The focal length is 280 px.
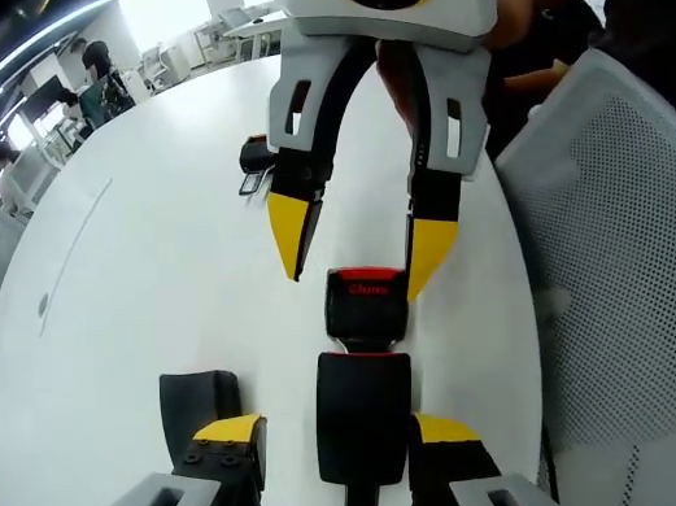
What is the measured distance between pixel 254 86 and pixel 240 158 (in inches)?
11.07

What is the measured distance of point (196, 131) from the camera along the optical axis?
1.196 ft

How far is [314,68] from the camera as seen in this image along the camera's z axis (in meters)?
0.11

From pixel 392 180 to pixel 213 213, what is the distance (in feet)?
0.57

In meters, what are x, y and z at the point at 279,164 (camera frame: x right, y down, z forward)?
(-0.028, -0.043, 0.126)

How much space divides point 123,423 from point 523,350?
324 millimetres

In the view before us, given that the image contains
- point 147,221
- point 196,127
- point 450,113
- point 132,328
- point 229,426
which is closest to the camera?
point 229,426

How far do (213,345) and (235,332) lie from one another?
21 mm

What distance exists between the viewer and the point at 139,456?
132mm

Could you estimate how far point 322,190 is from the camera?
5.21 inches

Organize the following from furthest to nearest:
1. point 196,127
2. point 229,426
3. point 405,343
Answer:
point 196,127 → point 405,343 → point 229,426

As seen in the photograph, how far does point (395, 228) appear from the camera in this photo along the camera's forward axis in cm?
21.5

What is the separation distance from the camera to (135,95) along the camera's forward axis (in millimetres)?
2295

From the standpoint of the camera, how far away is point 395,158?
0.26 m

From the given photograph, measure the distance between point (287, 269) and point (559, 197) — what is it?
0.759ft

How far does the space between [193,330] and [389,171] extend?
220 mm

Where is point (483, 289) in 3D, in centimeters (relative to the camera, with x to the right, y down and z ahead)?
(10.6, 2.5, 18.0)

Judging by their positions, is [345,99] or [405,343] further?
[405,343]

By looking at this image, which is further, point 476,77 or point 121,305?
point 121,305

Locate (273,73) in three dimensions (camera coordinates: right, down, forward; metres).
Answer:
(-0.127, -0.367, 0.460)

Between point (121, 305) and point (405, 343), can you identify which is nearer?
point (405, 343)

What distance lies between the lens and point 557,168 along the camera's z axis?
0.593 feet

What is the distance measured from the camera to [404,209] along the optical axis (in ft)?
0.74
